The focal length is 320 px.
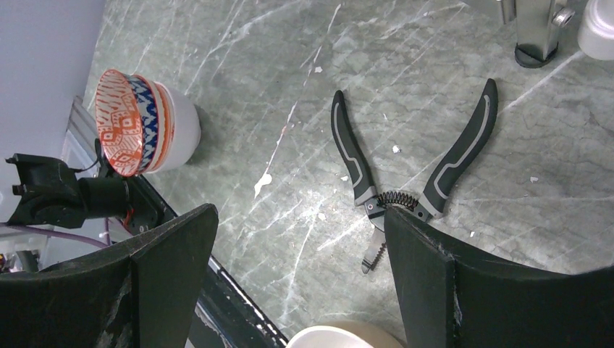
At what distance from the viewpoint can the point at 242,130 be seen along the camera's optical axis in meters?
0.366

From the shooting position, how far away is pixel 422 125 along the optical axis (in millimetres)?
250

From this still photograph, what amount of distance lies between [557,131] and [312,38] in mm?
221

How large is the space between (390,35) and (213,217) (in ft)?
0.705

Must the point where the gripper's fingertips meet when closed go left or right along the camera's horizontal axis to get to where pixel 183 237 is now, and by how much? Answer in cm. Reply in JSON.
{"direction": "left", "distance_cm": 4.0}

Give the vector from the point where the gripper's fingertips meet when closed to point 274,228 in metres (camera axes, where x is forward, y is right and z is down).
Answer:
(0.188, -0.036, 0.041)

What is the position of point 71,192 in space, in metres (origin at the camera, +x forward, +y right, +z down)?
(0.408, -0.317, 0.026)

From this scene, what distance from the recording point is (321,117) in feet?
1.000

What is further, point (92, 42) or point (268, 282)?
point (92, 42)

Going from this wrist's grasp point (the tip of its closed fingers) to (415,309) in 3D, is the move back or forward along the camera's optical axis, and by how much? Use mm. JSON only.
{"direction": "back", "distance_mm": 45}

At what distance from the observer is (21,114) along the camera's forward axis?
0.591m

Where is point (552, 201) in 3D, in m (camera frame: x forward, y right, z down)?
(0.203, 0.156, 0.019)

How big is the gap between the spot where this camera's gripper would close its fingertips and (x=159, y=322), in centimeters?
7.3

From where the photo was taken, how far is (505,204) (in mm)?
218

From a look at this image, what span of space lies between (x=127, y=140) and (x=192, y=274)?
34.7 cm

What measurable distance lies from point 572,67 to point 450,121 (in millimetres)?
78

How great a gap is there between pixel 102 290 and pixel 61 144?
782 millimetres

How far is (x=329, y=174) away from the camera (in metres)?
0.298

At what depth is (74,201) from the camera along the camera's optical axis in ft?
1.360

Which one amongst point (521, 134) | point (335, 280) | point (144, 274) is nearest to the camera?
point (144, 274)

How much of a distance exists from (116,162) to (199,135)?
10.3cm

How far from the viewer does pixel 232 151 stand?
0.374 meters

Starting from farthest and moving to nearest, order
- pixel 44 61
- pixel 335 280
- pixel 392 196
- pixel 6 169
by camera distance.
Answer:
pixel 44 61
pixel 6 169
pixel 335 280
pixel 392 196

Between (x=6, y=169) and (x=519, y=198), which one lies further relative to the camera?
(x=6, y=169)

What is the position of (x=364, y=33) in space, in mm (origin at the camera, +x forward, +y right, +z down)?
(280, 46, -124)

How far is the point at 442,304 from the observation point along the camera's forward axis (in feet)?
0.274

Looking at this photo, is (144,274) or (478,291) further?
(144,274)
